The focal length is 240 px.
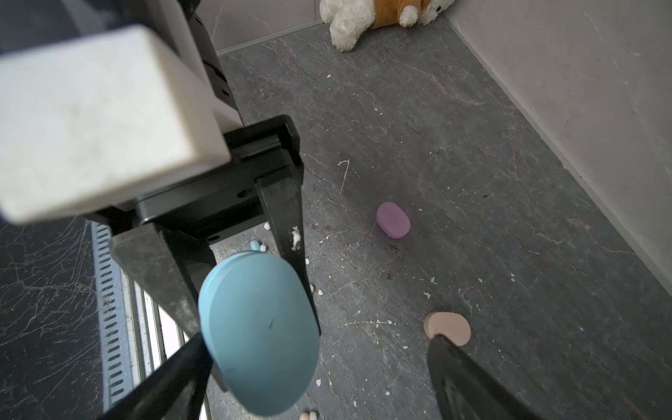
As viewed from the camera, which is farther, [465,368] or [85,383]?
[85,383]

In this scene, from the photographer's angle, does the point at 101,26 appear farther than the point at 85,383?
No

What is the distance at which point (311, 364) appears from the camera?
98mm

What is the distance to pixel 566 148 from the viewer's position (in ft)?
1.485

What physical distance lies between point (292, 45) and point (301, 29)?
5.7 cm

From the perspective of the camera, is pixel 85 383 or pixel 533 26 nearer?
pixel 85 383

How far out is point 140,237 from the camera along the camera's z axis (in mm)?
98

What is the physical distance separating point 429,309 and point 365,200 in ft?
0.629

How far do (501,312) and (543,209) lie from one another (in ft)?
0.628

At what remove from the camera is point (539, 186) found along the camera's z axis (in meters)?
0.426

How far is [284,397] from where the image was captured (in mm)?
93

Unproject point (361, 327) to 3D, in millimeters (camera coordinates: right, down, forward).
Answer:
(57, 164, 354)

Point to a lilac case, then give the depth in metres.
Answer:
(392, 220), 0.382 metres

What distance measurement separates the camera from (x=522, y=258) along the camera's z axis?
0.385m

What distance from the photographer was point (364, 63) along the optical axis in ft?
1.717

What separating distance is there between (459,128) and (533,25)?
205 mm

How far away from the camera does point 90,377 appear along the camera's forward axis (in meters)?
0.331

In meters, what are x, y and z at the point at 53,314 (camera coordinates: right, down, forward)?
(-0.411, 0.148, 0.357)
